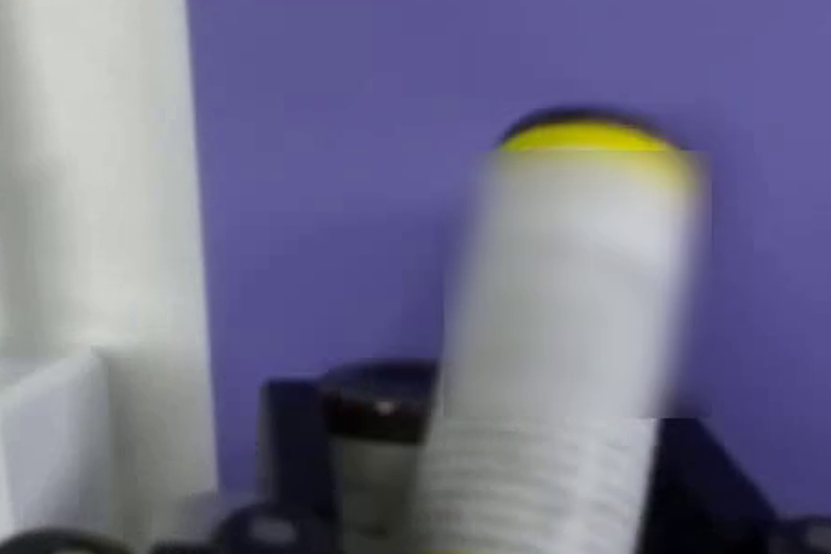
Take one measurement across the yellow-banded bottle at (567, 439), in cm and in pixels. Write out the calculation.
Real span ~ 2.5 cm
Endpoints: (432, 409), (652, 459)
Apparent span = sqrt((652 - 432)**2 + (459 - 409)**2) = 226 px
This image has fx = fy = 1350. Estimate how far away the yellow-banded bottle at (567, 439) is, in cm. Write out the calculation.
Distance from the camera = focal length * real span / apparent span = 1350 * 2.5 / 226 = 14.9 cm
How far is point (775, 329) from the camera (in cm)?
17.1
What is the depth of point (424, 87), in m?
0.177
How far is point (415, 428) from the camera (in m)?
0.163
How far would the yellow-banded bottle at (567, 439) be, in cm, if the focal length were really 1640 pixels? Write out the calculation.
Distance from the camera = focal length * real span / apparent span = 1640 * 2.5 / 226 = 18.1 cm
